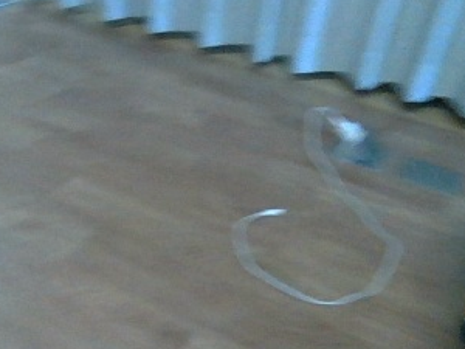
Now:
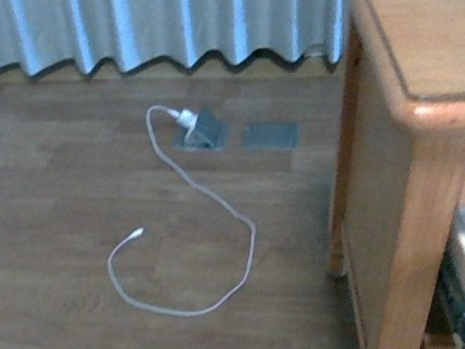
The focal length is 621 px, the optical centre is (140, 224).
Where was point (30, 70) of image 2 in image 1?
[205, 42]
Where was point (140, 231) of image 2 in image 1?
[275, 212]
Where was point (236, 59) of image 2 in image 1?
[412, 98]
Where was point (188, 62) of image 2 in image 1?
[361, 85]
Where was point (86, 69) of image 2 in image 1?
[259, 58]
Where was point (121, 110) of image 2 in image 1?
[281, 105]
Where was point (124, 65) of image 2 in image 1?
[298, 67]
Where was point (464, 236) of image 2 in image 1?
out of view
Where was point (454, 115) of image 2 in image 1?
out of view
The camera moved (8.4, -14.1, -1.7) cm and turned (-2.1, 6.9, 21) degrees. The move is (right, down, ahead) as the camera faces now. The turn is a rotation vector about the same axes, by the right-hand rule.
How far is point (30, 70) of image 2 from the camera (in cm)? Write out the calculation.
Match in image 1: (205, 42)
Lens distortion: small
Without the rotation = (205, 42) rotated by (2.1, -6.9, -21) degrees = (57, 19)
Shift in y = 19 − 70 = -51 px
Pixels from centre = 19 − 224 = -205 px
Depth = (focal length × move down − pixels from centre × move ahead) ÷ shift = (621 × (-14.1) − (-205) × (-1.7)) ÷ (-51) = (-8756.1 − 348.5) ÷ (-51) = -9104.6 ÷ (-51) = 178.5 cm
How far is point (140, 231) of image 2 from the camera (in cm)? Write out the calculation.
Match in image 1: (275, 212)
Lens distortion: small
Without the rotation = (275, 212) rotated by (2.1, -6.9, -21) degrees = (183, 157)
Shift in y = 157 − 231 = -74 px
Pixels from centre = 157 − 224 = -67 px
Depth = (focal length × move down − pixels from centre × move ahead) ÷ shift = (621 × (-14.1) − (-67) × (-1.7)) ÷ (-74) = (-8756.1 − 113.9) ÷ (-74) = -8870 ÷ (-74) = 119.9 cm
